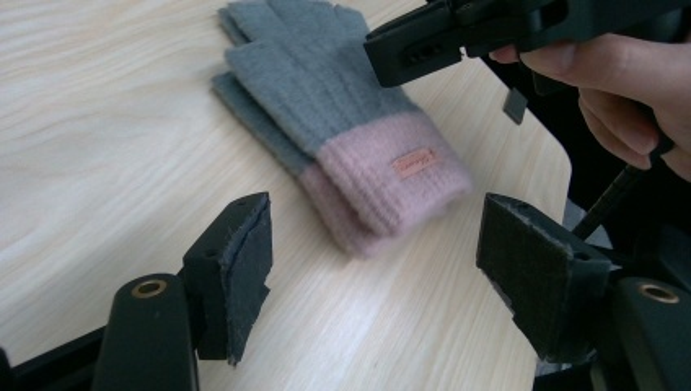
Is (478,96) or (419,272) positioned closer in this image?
(419,272)

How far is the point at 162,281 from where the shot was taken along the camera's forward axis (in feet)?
0.220

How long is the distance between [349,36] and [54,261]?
190 millimetres

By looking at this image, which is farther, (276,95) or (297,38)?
(297,38)

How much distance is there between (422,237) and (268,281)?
96 mm

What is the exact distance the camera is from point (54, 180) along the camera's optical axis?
128 mm

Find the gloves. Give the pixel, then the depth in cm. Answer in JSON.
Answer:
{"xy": [343, 123], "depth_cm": 18.2}

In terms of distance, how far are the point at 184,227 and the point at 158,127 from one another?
47 millimetres

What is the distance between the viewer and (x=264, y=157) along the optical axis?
0.175 meters

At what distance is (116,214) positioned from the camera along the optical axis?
13.3cm

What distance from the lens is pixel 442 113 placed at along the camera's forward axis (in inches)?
10.50

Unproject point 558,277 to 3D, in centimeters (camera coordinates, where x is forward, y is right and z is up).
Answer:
(7.0, 4.2, -1.6)

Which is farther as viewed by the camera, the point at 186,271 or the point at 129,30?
the point at 129,30

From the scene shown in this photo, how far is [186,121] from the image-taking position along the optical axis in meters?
0.163

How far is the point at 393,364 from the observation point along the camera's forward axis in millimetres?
164

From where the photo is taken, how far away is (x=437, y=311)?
0.620ft

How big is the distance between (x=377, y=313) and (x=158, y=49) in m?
0.166

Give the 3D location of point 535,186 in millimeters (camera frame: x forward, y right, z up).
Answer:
(290, 156, 8)
